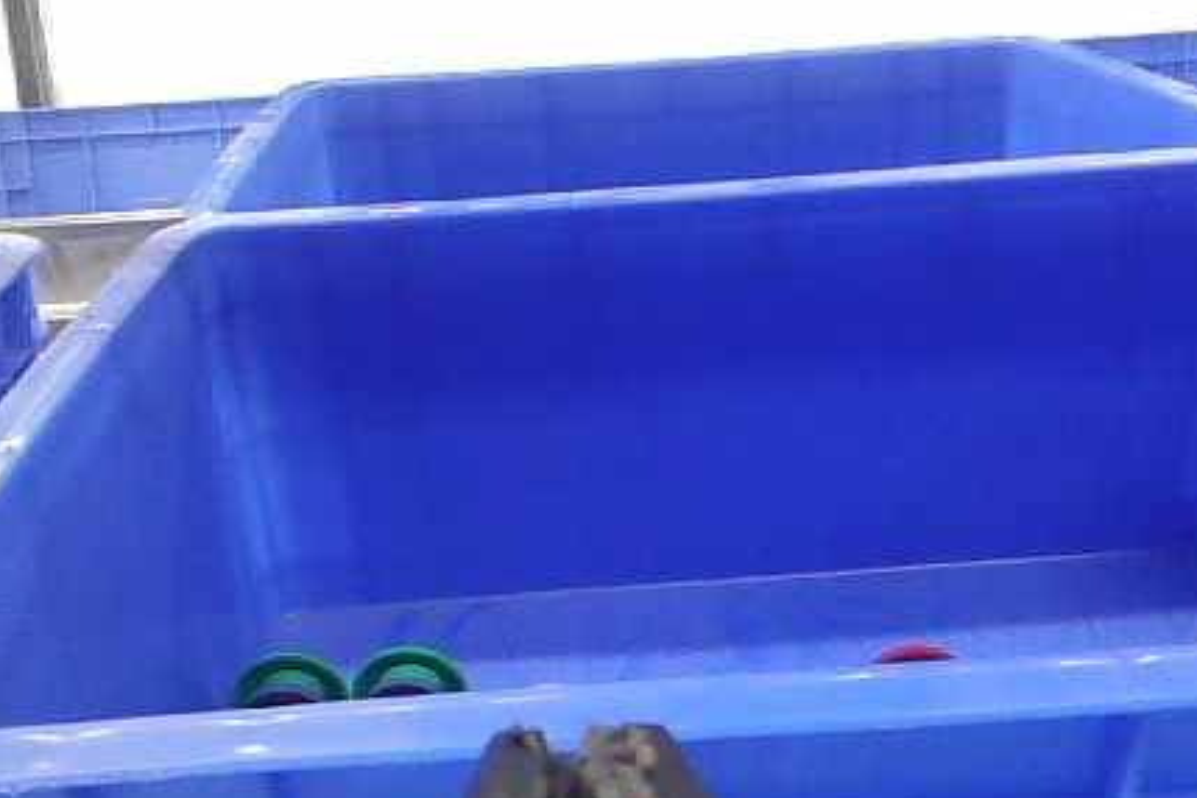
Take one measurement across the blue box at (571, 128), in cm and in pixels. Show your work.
Real size ≈ 42.6 cm
Endpoints: (226, 151), (1190, 89)
Size in pixels = √((1190 − 226)² + (151 − 89)²) = 966 px
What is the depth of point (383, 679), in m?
0.45
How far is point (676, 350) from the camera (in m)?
0.51
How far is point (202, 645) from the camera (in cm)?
43.7
